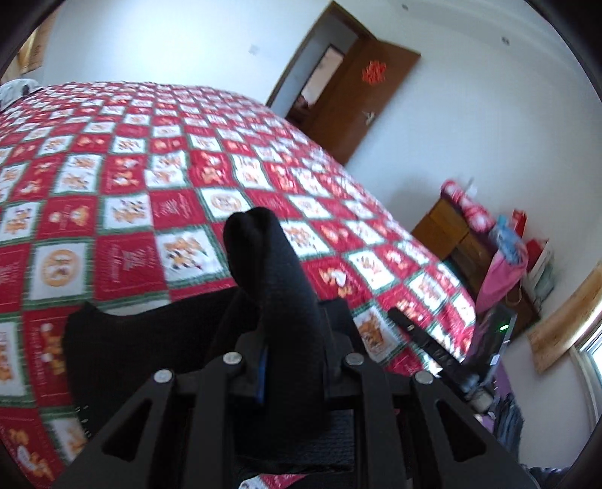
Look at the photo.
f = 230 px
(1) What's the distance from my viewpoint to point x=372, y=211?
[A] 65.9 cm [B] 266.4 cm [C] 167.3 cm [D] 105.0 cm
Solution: [A]
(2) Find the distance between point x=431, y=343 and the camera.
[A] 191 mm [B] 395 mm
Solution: [A]
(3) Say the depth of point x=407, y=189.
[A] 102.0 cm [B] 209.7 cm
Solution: [B]
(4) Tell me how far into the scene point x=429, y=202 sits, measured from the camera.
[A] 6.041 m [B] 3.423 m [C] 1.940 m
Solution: [C]
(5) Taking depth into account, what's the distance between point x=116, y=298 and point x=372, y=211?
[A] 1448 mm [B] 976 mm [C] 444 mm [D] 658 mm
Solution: [D]
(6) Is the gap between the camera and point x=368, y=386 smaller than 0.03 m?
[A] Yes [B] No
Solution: [B]
